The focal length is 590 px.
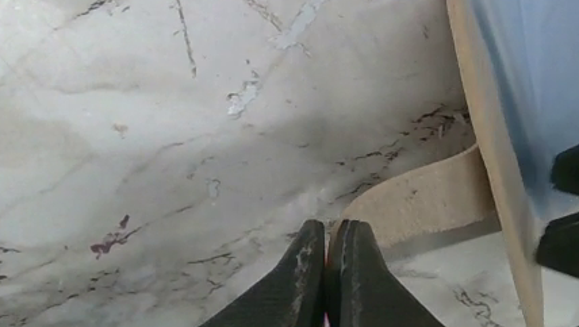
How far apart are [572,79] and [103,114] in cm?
17.1

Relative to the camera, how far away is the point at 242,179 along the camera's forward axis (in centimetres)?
19.3

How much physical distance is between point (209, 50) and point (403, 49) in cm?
6.9

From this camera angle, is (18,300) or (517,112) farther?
(517,112)

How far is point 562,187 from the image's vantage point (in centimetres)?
17.2

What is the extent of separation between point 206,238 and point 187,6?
2.85 inches

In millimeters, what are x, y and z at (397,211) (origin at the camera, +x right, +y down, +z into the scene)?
(30, 13, 159)

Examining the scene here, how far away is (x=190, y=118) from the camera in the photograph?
7.34 inches

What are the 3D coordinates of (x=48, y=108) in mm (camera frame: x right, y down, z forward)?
(-67, -15, 174)

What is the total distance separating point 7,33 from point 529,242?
0.520 feet

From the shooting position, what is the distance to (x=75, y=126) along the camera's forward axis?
0.18m

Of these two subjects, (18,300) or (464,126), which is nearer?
(18,300)

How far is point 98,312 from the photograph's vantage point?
0.18m

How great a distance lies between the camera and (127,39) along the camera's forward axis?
0.586 ft

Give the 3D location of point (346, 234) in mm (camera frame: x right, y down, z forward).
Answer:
(13, 16, 129)

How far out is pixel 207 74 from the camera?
18.6 cm

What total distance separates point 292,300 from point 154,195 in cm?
10.3

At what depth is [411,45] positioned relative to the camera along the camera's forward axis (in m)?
0.21

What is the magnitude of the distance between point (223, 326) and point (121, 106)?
0.368ft

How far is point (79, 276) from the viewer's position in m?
0.18
